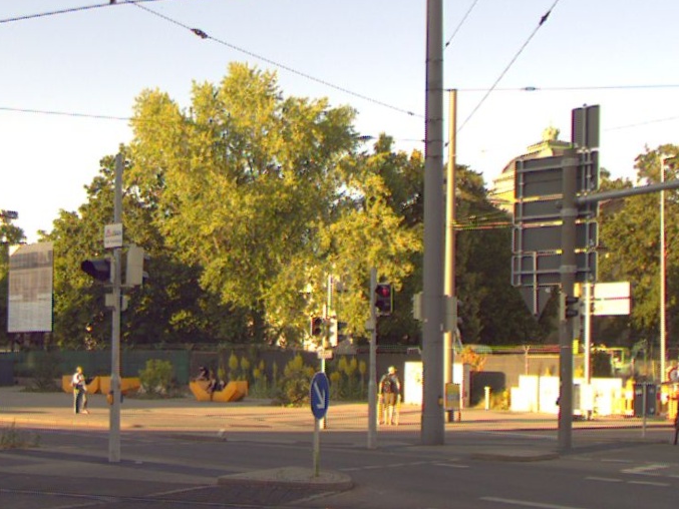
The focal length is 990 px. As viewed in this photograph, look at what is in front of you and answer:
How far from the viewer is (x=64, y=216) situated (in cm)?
7390

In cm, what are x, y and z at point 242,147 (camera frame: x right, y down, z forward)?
(-682, -717, 6975)

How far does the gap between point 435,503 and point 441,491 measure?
2.58 ft

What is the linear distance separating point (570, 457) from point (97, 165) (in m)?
61.3

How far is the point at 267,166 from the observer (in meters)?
68.8

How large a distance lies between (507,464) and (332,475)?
168 inches

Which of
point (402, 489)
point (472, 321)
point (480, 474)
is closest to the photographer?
point (402, 489)

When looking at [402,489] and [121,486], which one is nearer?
[121,486]

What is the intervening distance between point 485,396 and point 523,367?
2.31m

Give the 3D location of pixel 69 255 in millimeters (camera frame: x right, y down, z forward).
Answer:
(-20473, -121, 73644)

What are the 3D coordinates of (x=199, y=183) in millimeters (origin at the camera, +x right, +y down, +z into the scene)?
(-9244, -4541, 65358)

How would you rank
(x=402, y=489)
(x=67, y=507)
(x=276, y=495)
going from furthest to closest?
1. (x=402, y=489)
2. (x=276, y=495)
3. (x=67, y=507)

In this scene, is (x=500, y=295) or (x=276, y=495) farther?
(x=500, y=295)

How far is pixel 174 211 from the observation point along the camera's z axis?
66.6 m

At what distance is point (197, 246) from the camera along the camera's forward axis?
2600 inches

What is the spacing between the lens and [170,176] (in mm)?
63954

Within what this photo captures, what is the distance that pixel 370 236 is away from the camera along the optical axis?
202ft

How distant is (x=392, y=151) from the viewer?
83307mm

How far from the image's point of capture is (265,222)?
67.4 metres

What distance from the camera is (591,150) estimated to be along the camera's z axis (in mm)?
23305

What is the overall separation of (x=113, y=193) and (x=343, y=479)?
6244 cm

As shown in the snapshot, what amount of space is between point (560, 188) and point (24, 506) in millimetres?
16066

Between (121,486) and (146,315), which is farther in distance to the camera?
(146,315)
